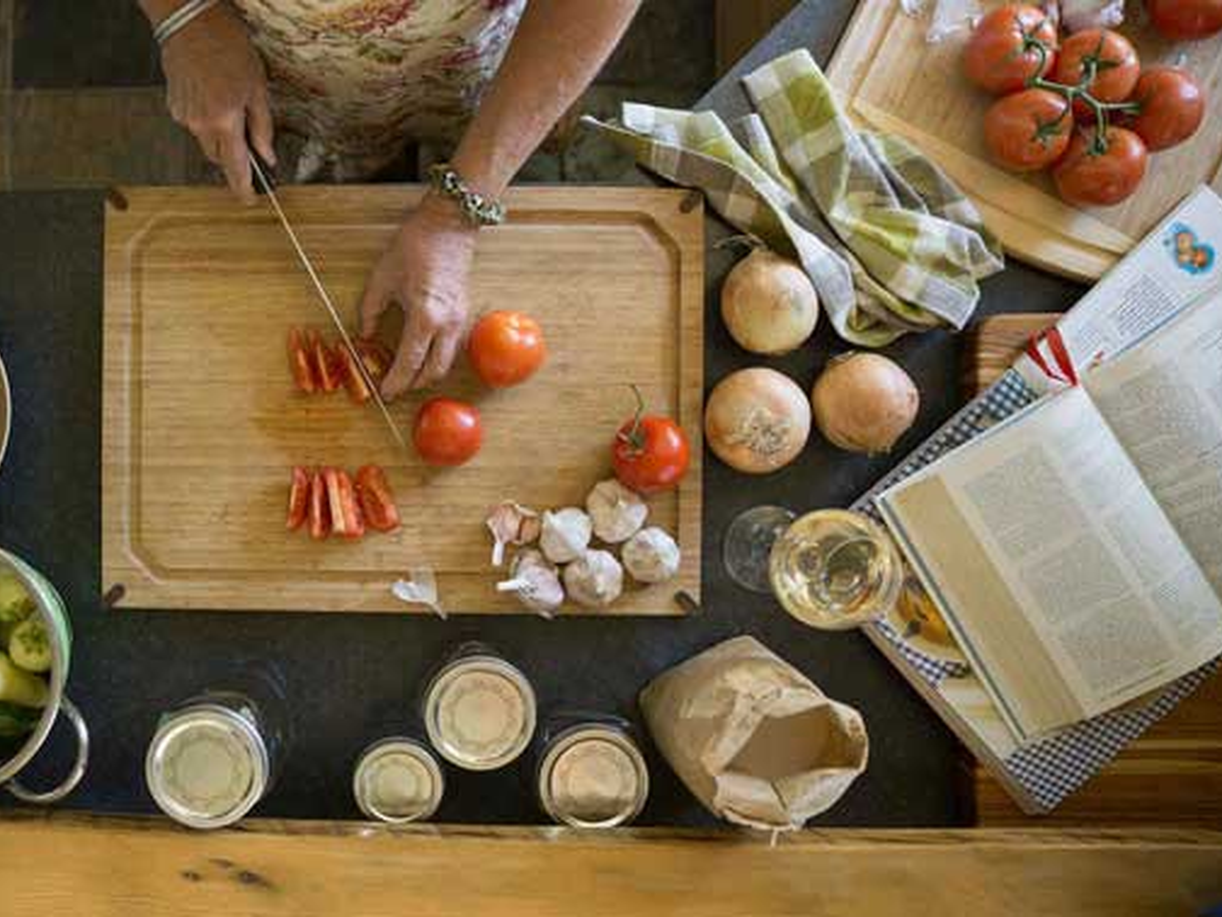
Determine the physical width of the book page @ (1058, 566). [centimetres] Leave out the unit. Answer: 18.2
Find the true width of the brown paper bag @ (755, 736). [centimetres] Leave out the unit. Answer: 14.6
Which is farther away in this picture, the green checkered kitchen towel @ (828, 202) or the brown paper bag @ (755, 736)? Answer: green checkered kitchen towel
